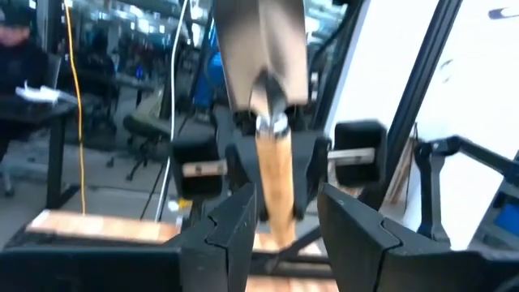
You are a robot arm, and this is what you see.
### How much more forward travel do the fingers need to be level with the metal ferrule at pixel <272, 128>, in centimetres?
2.4

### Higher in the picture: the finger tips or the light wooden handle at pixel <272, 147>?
the light wooden handle at pixel <272, 147>

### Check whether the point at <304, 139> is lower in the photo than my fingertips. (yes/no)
no

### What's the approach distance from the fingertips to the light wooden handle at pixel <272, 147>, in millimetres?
24

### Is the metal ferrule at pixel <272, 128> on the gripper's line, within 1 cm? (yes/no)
no

